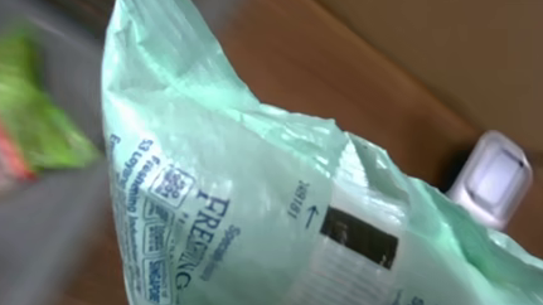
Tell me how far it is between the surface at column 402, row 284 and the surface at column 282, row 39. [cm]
51.0 cm or so.
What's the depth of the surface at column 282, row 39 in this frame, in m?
0.552 m, roughly.
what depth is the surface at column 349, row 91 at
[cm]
About 57.6 cm.
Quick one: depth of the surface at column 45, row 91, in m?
Estimated at 0.401 m.
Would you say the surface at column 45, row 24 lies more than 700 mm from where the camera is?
No
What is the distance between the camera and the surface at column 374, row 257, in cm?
Approximately 7.3 cm.
